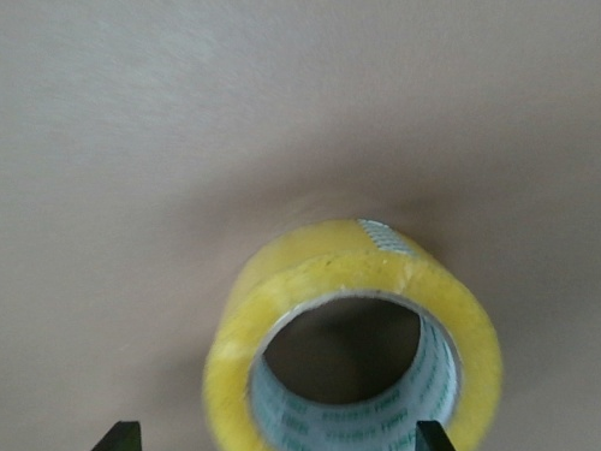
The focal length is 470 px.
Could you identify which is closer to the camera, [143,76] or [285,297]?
[285,297]

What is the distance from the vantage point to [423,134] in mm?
191

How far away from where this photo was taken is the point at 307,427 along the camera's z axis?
0.20 metres

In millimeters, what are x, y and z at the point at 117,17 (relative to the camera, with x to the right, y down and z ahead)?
(-67, -76, 176)

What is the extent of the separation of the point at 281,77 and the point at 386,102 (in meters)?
0.04

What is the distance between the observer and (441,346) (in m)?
0.17

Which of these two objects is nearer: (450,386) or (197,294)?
(450,386)

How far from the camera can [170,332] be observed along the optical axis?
20.3 centimetres

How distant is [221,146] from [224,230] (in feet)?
0.11

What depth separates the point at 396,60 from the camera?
0.18m

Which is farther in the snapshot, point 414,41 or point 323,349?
point 323,349

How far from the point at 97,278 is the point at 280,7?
13.1 centimetres

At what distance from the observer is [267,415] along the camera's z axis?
18.2 cm

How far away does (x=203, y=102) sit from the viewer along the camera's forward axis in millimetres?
184

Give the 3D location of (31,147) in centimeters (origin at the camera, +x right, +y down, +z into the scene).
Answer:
(-10.5, -3.0, 18.5)

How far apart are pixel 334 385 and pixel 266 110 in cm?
12.7

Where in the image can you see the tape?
(283,288)

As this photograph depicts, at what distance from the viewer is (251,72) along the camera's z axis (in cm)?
18.3
